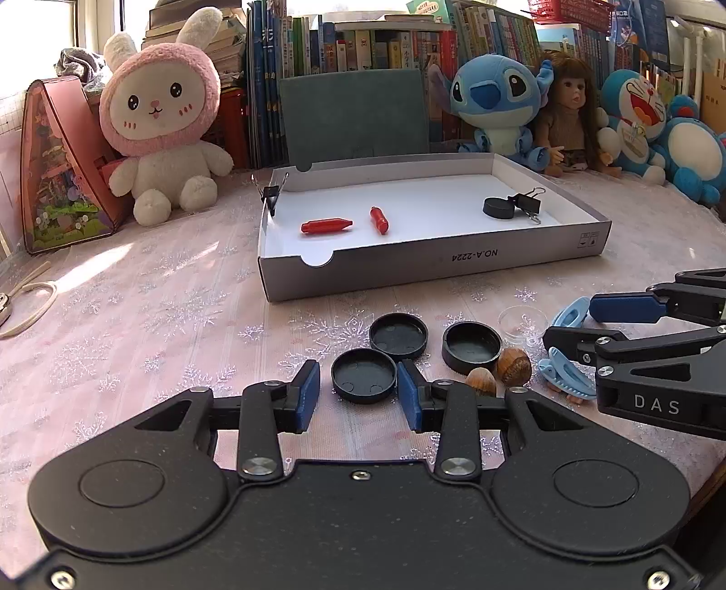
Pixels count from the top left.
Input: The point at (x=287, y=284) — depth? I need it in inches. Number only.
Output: 8.6
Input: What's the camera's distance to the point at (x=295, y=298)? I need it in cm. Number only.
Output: 22.5
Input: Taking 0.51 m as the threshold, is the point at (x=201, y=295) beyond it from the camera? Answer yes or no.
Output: No.
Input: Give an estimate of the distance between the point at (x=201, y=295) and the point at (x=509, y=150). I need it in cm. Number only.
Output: 47.5
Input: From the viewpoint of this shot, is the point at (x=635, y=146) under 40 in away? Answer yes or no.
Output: Yes.
